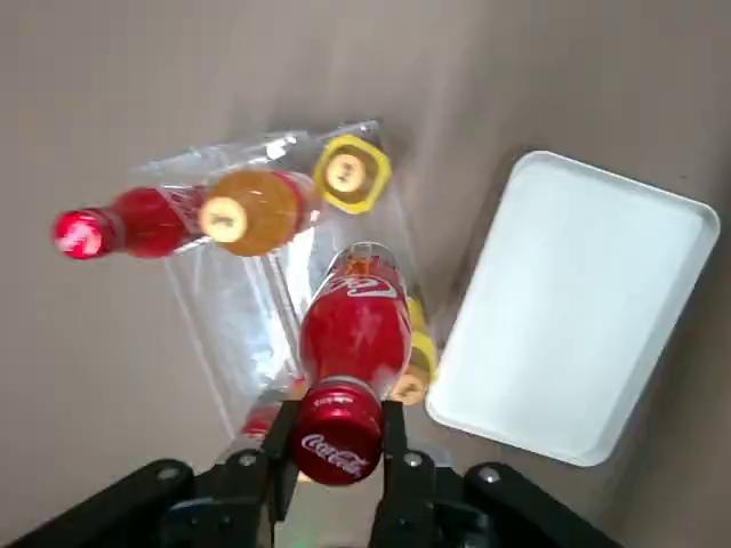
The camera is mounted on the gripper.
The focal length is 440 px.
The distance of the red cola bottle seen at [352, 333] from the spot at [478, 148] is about forty-three centimetres.
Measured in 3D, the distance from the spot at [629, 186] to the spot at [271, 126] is forty-five centimetres.
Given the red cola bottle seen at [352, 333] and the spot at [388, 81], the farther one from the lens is the spot at [388, 81].
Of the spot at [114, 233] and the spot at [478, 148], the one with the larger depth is the spot at [478, 148].
